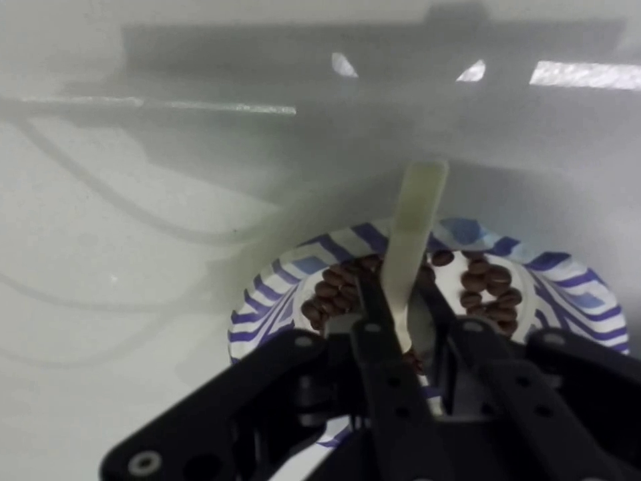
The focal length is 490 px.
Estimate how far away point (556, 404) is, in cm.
9.0
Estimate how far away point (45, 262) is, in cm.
22.2
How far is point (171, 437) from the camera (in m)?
0.089
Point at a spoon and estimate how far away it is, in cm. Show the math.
Pixel: (420, 200)
Opposite edges: (387, 247), (424, 256)
Apparent size = √((424 - 387)² + (256 - 247)²) = 38 px
Actual size ≈ 1.2 cm
Distance = focal length × actual size / apparent size = 490 × 1.2 / 38 = 15.5 cm
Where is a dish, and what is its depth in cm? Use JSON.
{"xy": [575, 274], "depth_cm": 16.0}
